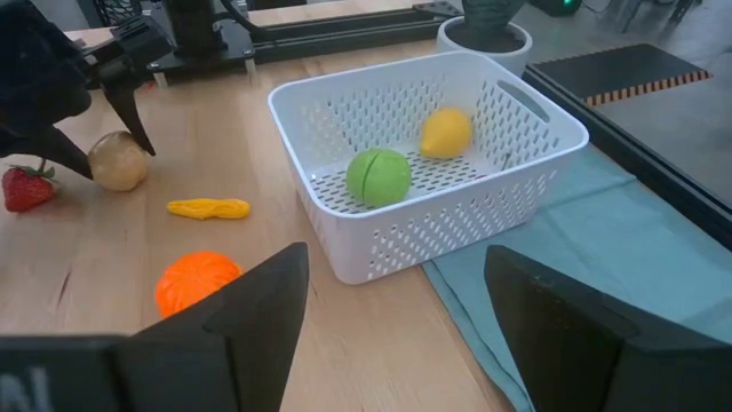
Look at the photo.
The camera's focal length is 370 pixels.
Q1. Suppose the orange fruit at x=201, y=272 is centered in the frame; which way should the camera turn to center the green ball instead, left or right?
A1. Right.

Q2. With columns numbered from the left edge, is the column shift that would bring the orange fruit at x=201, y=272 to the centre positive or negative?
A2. Positive.

